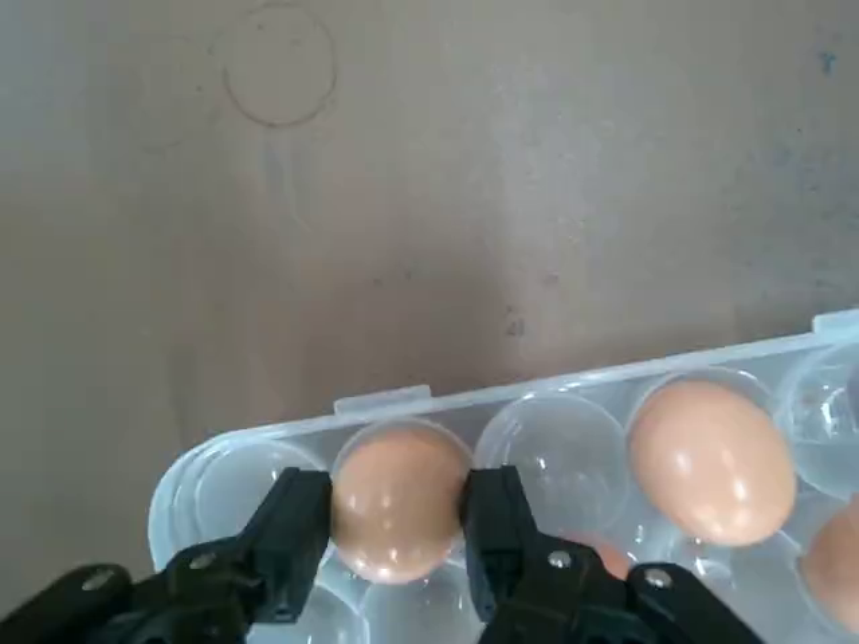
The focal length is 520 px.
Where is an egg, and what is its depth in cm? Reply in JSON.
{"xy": [712, 462], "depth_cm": 14.0}
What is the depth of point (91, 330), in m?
0.200
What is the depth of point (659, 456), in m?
0.148
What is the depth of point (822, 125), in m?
0.175
